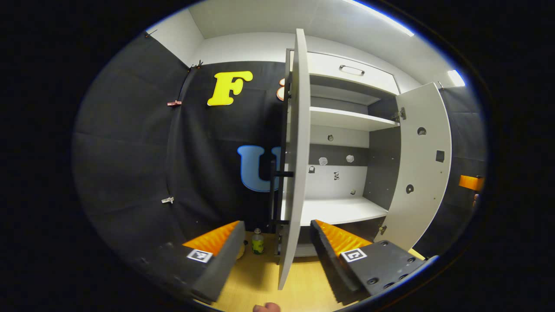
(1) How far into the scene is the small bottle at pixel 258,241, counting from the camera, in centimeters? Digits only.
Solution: 55.3
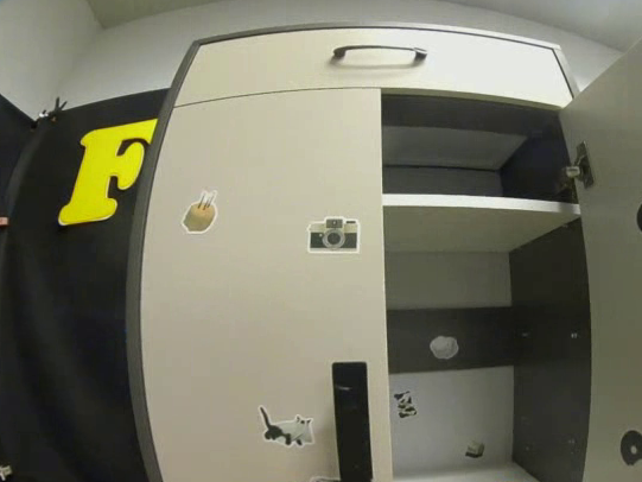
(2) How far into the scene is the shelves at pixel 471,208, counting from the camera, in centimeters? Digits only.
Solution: 40.9
